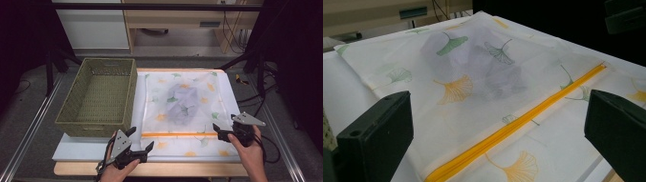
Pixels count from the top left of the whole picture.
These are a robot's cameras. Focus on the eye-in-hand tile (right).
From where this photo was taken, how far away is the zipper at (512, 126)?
Maybe 10.6 inches.
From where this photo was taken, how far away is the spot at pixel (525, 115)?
Maybe 11.3 inches.
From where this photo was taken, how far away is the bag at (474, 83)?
Maybe 13.6 inches.
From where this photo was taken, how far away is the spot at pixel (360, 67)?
Maybe 14.4 inches.
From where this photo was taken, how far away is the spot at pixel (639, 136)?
Maybe 2.7 inches.
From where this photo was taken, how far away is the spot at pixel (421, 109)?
Maybe 11.3 inches.
